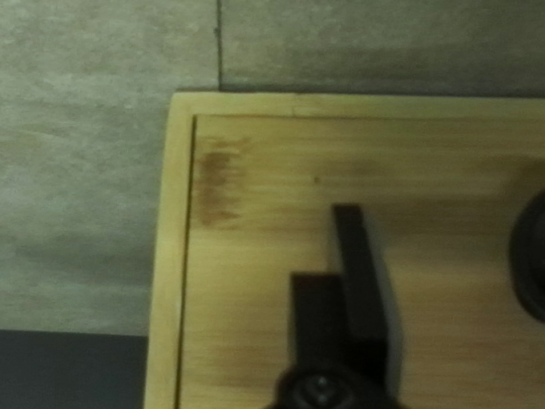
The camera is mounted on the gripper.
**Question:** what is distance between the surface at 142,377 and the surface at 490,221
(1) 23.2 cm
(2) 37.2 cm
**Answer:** (2)

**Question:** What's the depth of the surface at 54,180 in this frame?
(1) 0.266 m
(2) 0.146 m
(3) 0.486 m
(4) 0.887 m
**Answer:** (1)

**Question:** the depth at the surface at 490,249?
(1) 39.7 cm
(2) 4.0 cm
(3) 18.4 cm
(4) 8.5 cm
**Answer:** (3)

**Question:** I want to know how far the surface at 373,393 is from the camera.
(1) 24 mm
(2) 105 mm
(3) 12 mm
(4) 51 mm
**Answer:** (2)

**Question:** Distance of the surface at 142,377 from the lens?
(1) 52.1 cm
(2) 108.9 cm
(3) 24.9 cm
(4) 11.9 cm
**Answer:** (1)

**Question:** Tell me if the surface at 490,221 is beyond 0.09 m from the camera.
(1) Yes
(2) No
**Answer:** (1)

